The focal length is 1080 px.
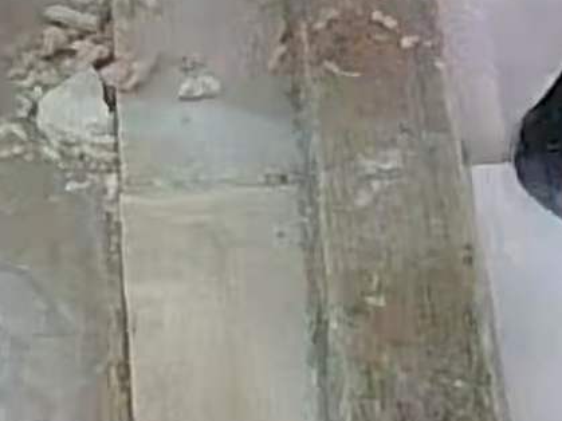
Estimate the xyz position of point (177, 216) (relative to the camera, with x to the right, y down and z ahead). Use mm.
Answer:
(-48, 3, 497)

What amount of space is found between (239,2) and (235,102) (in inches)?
2.22

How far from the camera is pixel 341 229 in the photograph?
454 mm

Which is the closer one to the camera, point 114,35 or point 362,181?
point 362,181

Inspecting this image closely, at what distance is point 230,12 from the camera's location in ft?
1.770

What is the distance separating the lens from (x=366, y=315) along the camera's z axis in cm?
44.1

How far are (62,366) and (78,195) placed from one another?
0.083 meters

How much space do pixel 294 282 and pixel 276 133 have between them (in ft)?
0.243

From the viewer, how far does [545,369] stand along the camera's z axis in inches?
19.49

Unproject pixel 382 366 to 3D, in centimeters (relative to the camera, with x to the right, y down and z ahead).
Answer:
(4.1, 6.3, 43.5)

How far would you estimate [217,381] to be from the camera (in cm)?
47.3

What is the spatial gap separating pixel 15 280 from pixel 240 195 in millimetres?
112

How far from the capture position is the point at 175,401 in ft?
1.540

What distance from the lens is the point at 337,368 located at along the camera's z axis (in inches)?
17.17

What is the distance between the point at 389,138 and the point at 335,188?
3.4 cm

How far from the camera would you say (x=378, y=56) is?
486mm

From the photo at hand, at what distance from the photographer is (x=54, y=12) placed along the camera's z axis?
539 millimetres

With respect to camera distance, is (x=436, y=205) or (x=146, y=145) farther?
(x=146, y=145)

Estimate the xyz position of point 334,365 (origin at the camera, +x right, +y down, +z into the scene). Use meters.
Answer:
(0.021, 0.062, 0.437)

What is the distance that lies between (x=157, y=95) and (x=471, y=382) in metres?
0.201
